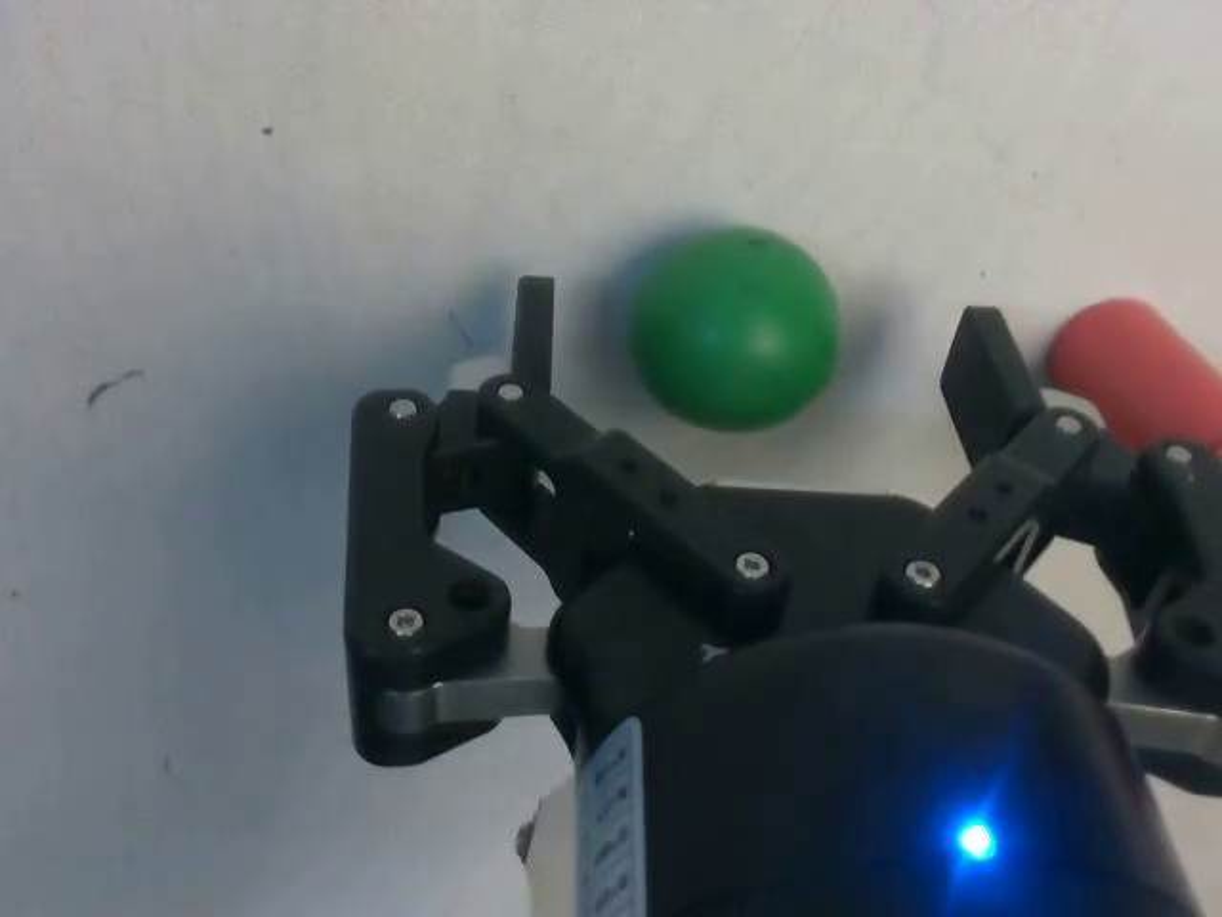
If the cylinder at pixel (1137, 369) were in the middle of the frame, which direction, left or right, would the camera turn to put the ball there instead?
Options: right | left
left
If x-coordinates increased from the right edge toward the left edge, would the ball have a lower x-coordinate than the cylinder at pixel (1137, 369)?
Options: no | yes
no
